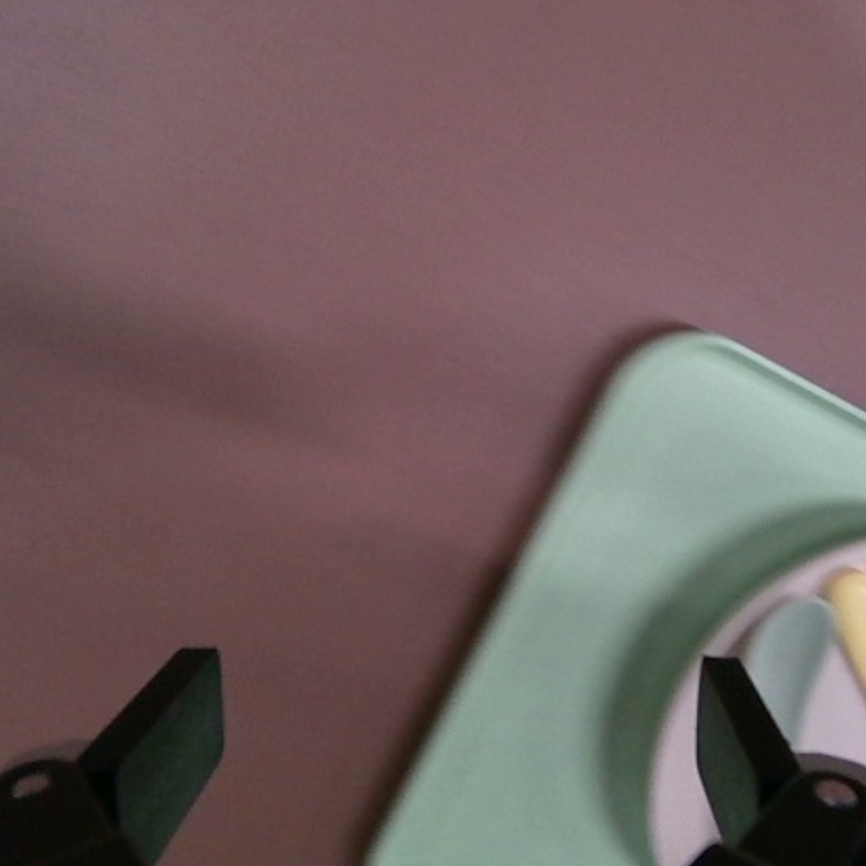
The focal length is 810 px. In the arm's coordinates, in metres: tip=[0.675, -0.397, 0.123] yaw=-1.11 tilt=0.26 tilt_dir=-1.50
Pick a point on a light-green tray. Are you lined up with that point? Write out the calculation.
Light-green tray: at (720, 470)
Spot straight below the gripper: (394, 509)
Gap right in the picture ~ 0.123 m
Gap up in the picture ~ 0.005 m
Picture right, in the arm's axes = (cos(yaw), sin(yaw)) = (cos(-1.11), sin(-1.11)) = (0.445, -0.896)
Picture up, in the arm's axes = (-sin(yaw), cos(yaw)) = (0.896, 0.445)
Move = gap right * picture right + gap up * picture up = 0.123 * (0.445, -0.896) + 0.005 * (0.896, 0.445) = (0.059, -0.108) m
Target = tip + move = (0.675, -0.397) + (0.059, -0.108) = (0.734, -0.505) m
Distance to move = sqrt(0.059**2 + (-0.108)**2) = 0.123 m
Lined up (within 0.02 m)? 0.123 >= 0.02, so no
